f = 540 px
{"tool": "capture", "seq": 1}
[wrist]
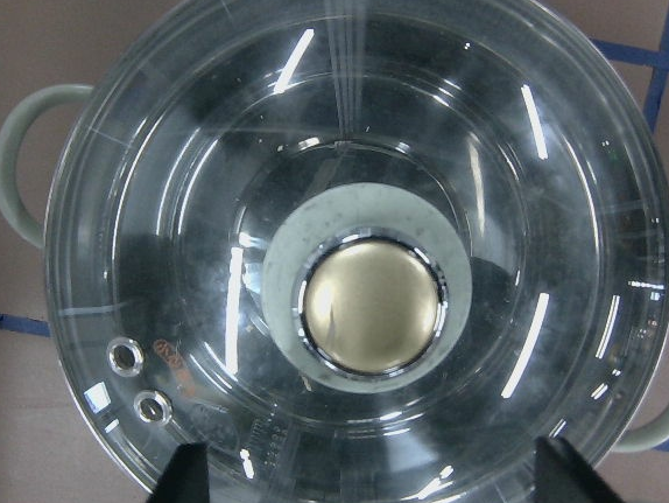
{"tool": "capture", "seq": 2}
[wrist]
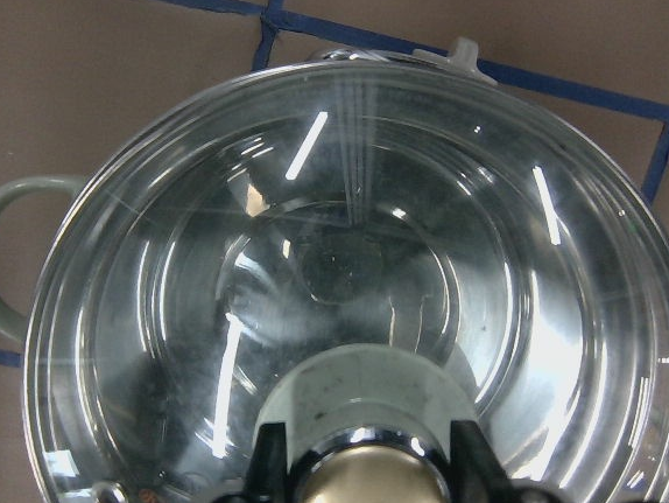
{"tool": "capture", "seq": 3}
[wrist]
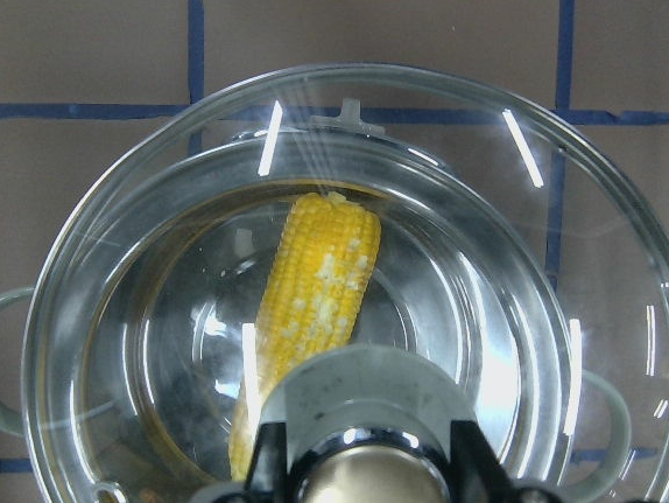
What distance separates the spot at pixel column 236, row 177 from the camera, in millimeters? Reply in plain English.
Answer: From the viewpoint of this photo, the spot at pixel column 236, row 177 is 228 millimetres away.
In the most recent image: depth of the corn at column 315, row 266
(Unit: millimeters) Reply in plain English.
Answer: Judging by eye, the corn at column 315, row 266 is 270 millimetres from the camera.
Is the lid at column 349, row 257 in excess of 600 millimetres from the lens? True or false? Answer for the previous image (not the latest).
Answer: False
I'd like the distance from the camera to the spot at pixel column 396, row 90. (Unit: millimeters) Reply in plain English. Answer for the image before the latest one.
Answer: The camera depth at the spot at pixel column 396, row 90 is 183 millimetres.
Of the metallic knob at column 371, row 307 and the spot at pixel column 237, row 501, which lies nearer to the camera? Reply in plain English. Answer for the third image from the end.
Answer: Looking at the metallic knob at column 371, row 307 and the spot at pixel column 237, row 501, what sits nearer the lens is the metallic knob at column 371, row 307.
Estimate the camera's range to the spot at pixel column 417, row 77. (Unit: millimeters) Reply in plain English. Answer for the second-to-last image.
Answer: The spot at pixel column 417, row 77 appears at a camera distance of 180 millimetres.
